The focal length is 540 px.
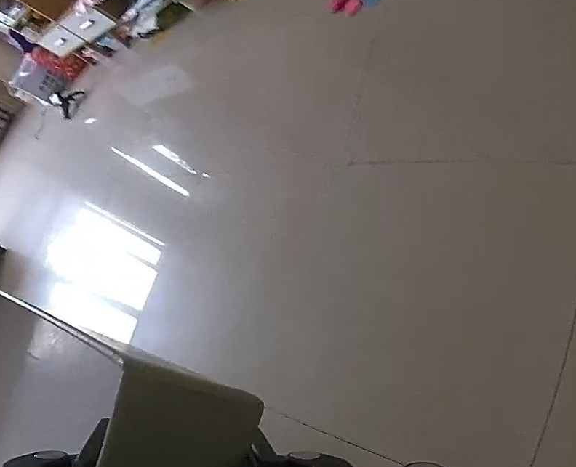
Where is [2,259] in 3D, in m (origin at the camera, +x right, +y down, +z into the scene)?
(-1.541, 0.116, 2.678)

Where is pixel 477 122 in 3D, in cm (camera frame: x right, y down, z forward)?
(38.8, -22.9, 104.5)

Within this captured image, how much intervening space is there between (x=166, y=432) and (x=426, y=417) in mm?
841

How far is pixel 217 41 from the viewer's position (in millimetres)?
1983

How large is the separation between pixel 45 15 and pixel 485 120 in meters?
2.36

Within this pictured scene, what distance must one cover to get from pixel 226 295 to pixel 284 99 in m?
0.59

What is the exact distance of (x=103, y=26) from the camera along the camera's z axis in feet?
8.08

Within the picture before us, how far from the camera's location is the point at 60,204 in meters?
2.40

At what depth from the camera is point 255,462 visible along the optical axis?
9.7 centimetres

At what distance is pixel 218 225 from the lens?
149.4cm

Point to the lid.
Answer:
(11,385)

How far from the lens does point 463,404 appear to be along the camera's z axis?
0.82 metres

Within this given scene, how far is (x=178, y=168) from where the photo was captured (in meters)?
1.79

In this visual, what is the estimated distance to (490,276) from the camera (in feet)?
2.92

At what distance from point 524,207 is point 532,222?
3.3 cm

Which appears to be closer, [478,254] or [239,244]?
[478,254]

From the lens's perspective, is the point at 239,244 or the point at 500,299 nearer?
the point at 500,299

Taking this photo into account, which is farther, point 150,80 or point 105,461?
point 150,80
